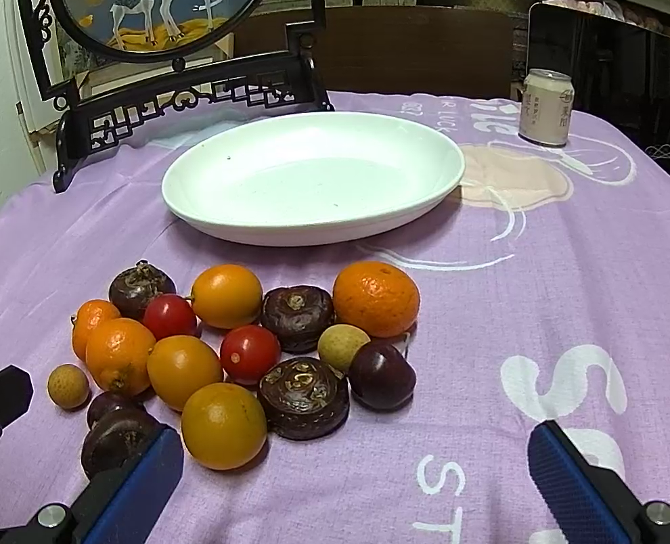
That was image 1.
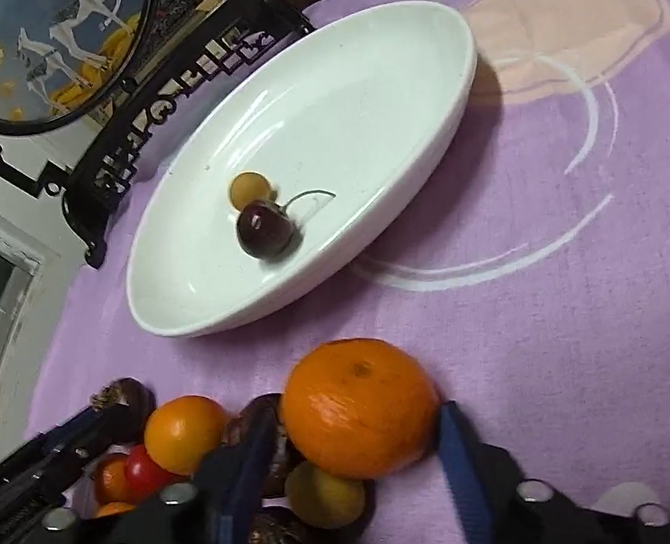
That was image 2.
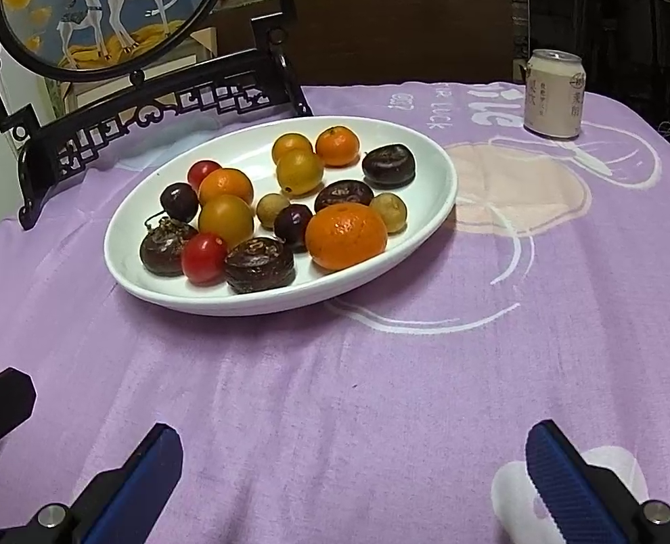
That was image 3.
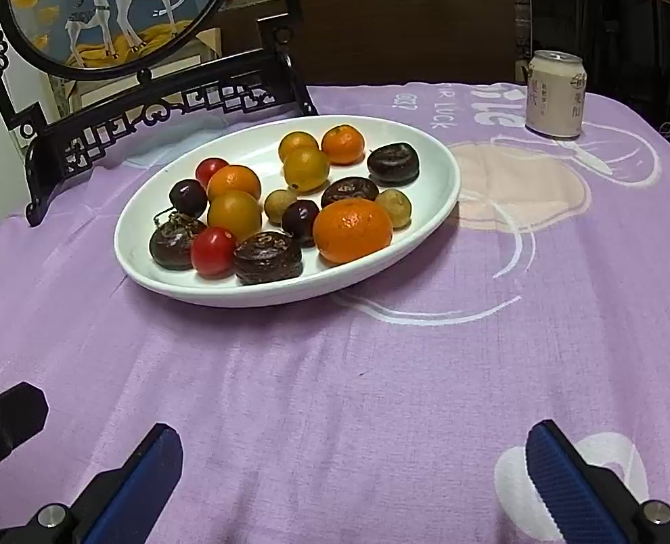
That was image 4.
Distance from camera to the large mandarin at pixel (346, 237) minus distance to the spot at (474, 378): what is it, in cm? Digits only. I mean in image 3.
4.0
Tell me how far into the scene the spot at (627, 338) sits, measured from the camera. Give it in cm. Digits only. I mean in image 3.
18.2
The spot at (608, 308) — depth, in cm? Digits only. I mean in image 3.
20.0
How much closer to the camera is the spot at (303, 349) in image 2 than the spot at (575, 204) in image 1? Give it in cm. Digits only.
15.4
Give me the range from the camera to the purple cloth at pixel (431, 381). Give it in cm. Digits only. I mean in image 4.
19.0
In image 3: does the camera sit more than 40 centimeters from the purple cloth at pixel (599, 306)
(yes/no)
No
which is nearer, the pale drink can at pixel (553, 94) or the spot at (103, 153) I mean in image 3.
pale drink can at pixel (553, 94)
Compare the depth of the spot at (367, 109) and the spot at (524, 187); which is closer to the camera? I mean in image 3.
spot at (524, 187)
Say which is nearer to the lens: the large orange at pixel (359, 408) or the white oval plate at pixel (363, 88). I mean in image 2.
large orange
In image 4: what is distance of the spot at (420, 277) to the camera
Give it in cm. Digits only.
24.9
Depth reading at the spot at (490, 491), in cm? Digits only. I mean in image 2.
7.3
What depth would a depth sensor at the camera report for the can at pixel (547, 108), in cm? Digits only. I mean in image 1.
42.5
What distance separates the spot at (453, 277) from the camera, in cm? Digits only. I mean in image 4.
24.4
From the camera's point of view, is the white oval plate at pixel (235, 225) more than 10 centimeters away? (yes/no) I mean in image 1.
Yes
